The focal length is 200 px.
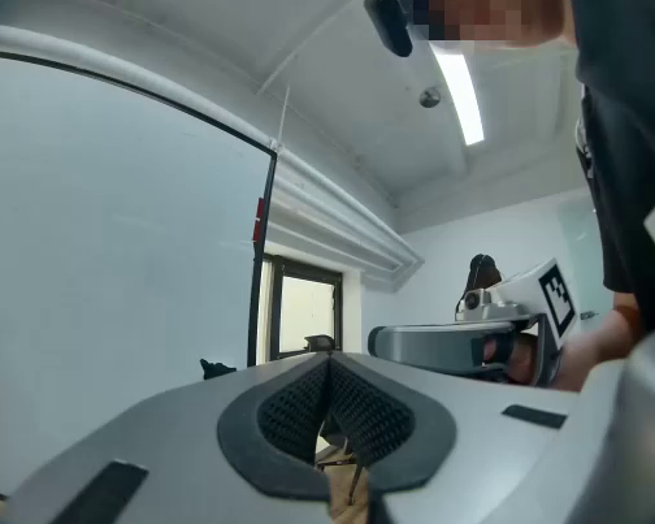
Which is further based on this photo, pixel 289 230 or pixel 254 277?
pixel 289 230

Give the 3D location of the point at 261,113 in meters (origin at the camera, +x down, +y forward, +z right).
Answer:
(-1.409, 1.556, -0.627)

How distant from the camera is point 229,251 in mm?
411

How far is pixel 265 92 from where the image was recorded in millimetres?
1636

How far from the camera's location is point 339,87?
172.3 centimetres

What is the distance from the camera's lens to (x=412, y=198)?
130.76 inches

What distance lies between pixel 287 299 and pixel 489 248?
8.926ft

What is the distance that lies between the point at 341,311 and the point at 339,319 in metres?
0.101

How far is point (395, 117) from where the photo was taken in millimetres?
2049

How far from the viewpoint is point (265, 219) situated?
495 millimetres

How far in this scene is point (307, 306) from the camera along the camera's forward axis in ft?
6.927

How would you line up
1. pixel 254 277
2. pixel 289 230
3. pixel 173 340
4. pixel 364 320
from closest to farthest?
pixel 173 340 < pixel 254 277 < pixel 289 230 < pixel 364 320

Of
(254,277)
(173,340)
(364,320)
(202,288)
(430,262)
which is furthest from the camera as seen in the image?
(430,262)

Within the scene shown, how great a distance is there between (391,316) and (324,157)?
2500 mm

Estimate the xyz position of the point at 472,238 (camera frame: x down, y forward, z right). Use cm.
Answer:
(-34.5, 245.7, 211.0)

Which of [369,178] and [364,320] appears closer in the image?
[364,320]

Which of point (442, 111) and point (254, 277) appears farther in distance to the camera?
point (442, 111)

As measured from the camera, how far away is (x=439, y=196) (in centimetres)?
297.0

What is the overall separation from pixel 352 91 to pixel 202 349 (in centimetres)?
257.0

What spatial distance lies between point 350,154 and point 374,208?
0.906 metres

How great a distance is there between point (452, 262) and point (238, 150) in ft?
9.830

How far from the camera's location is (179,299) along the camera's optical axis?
319 millimetres

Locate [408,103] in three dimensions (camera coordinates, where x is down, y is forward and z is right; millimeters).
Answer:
(-1882, 1841, 950)
